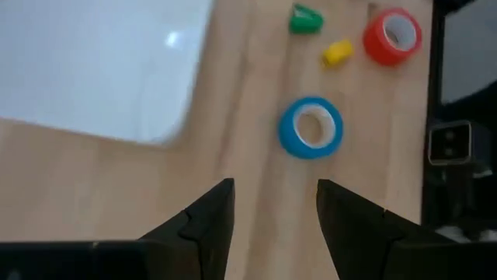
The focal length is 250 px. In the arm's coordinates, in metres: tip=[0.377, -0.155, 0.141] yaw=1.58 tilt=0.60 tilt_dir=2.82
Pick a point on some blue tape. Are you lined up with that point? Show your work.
Blue tape: pixel (312, 128)
Spot straight below the gripper: (229, 192)
Gap right in the image ≈ 0.088 m
Gap up in the image ≈ 0.069 m
Image right, in the arm's axes = (cos(yaw), sin(yaw)) = (cos(1.58), sin(1.58)) = (-0.009, 1.000)
Image up, in the arm's axes = (-sin(yaw), cos(yaw)) = (-1.000, -0.009)
Move = gap right × image right + gap up × image up = 0.088 × (-0.009, 1.000) + 0.069 × (-1.000, -0.009) = (-0.070, 0.087) m
Goal = tip + move = (0.377, -0.155) + (-0.070, 0.087) = (0.307, -0.068) m
Distance to move = √((-0.070)² + 0.087²) = 0.112 m
Lined up (within 0.02 m)? 0.112 ≥ 0.02, so no
